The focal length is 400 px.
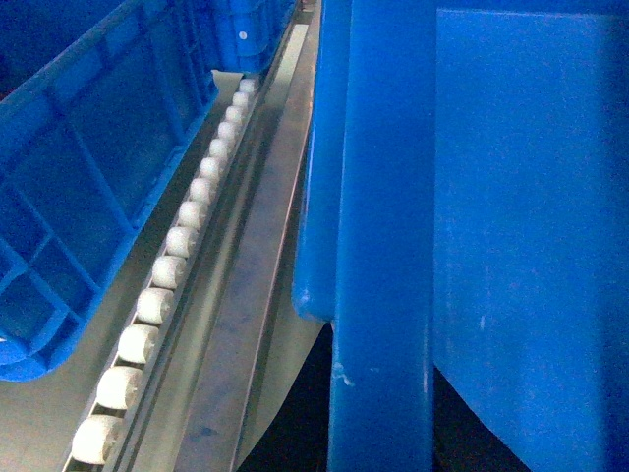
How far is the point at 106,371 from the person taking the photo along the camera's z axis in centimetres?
30.2

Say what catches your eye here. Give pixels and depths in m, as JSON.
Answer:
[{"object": "flat grey metal rail", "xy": [266, 266], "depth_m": 0.321}]

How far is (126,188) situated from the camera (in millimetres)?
352

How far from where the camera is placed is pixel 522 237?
22.2 cm

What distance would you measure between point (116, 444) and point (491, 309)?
10.55 inches

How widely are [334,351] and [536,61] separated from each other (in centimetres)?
25.7

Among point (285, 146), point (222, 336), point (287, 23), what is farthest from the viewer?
point (287, 23)

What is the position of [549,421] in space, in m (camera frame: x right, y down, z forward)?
(0.115, 0.090, 0.199)

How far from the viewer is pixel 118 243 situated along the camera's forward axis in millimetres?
351

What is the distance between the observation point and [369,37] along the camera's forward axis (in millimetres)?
68

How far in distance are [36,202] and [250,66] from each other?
352 millimetres

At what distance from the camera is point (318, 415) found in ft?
0.222

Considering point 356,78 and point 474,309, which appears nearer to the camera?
point 356,78

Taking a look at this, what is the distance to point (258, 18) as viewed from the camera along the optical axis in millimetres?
489

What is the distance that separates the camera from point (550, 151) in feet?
0.754

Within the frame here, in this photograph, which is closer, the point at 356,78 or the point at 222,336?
the point at 356,78

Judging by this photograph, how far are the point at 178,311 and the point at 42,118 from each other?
0.177 metres

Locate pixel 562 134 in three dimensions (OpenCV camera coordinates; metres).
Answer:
(0.141, -0.065, 0.231)
